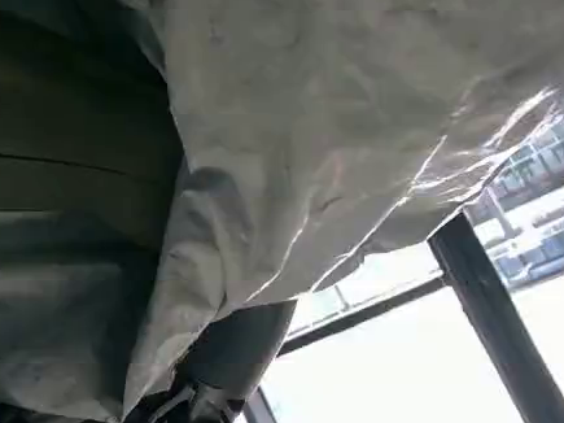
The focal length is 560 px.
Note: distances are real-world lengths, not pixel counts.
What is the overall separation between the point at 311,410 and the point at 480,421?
707 mm

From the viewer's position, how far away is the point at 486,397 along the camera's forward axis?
7.587 feet

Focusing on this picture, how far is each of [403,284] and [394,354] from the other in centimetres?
30.2

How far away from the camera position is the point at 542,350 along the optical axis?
226.0 centimetres

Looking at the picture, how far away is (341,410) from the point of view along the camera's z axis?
2.563 metres

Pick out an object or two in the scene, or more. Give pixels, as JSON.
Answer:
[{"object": "grey film", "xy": [354, 83]}]

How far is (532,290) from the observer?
2.284m

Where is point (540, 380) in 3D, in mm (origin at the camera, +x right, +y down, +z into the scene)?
(935, 629, 2230)

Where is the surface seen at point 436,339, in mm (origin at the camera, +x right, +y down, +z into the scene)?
(612, 523, 2397)

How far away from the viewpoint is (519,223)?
7.574 feet

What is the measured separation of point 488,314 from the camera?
230.4cm

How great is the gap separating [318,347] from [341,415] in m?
0.319

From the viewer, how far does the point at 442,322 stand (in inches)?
94.07

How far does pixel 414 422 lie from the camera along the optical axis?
2427 mm

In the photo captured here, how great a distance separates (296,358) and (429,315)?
0.639m
